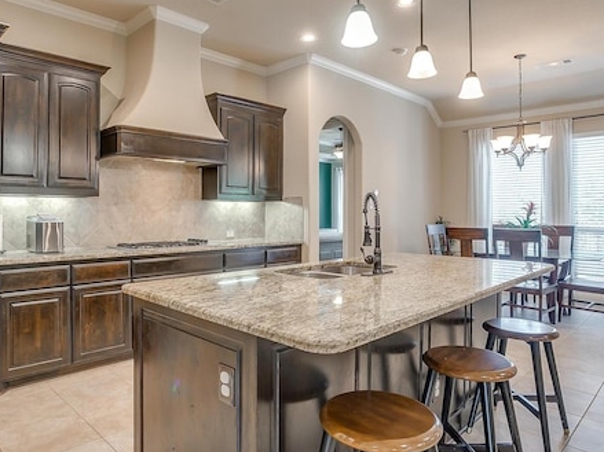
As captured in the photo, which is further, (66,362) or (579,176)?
(579,176)

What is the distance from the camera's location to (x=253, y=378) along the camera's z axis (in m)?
1.43

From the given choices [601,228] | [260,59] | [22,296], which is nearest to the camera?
[22,296]

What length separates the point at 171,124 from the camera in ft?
12.8

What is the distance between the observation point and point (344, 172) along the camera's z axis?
19.8 feet

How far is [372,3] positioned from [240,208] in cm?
263

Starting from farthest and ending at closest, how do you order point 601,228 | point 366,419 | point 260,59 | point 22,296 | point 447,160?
point 447,160, point 601,228, point 260,59, point 22,296, point 366,419

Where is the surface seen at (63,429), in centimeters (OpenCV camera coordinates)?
(-140, 119, 251)

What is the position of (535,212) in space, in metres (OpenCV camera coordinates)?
(3.41, -0.21, 6.70)

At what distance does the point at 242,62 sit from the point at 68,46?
2.02m

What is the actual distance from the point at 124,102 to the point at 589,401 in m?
4.34

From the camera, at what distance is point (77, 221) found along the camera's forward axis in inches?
149

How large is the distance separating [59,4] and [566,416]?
4.83 meters

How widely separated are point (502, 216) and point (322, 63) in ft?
12.7

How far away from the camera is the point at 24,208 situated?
137 inches

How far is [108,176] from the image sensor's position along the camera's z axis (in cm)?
397

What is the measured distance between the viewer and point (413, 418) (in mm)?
1462

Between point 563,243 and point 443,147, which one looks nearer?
point 563,243

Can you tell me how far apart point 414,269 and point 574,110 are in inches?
204

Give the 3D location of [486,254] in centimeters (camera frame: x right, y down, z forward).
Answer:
(237, 37, 589)

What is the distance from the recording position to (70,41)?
12.1ft

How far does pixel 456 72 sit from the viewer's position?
18.6 ft

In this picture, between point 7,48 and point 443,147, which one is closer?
point 7,48
